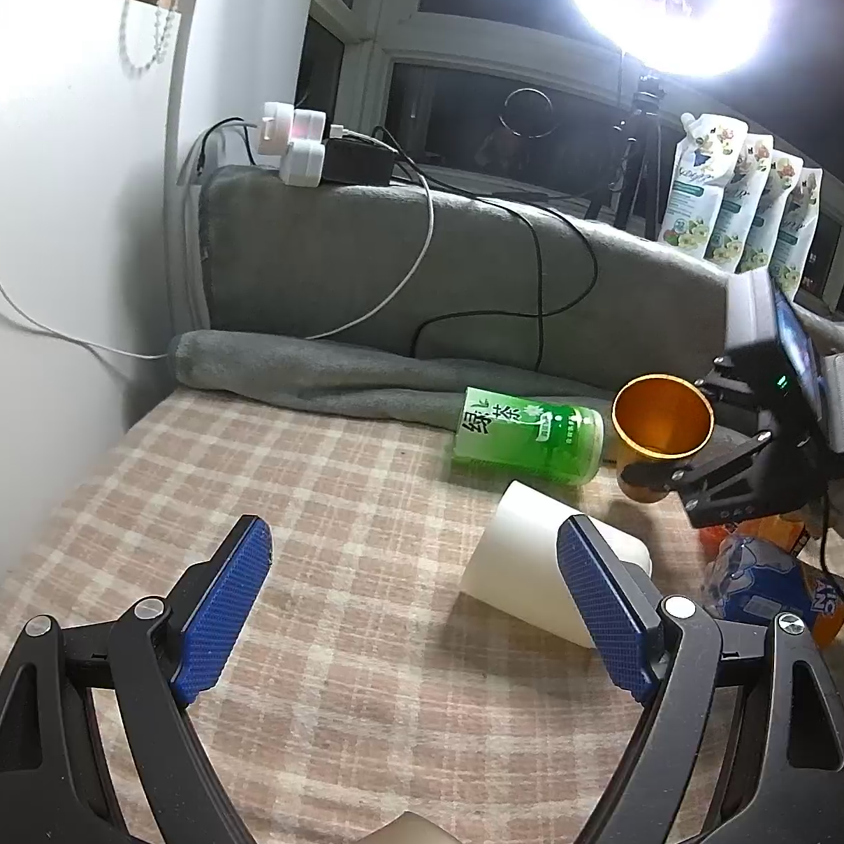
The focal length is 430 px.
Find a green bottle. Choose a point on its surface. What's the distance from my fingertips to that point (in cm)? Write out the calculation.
Where the fingertips would meet: pixel (414, 517), depth ≈ 13.1 cm
Green bottle: pixel (556, 442), depth ≈ 30.9 cm
Forward = object depth - fingertip depth = 30.9 - 13.1 = 17.8 cm
Right of the fingertips ≈ 10.6 cm
Down from the fingertips ≈ -0.7 cm
Total distance = √(forward² + right² + down²) = √(17.8² + 10.6² + (-0.7)²) = 20.7 cm
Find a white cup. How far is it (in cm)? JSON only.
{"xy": [513, 572], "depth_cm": 20.3}
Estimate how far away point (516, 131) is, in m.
0.917
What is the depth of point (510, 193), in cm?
95.1
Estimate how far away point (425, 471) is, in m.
0.335
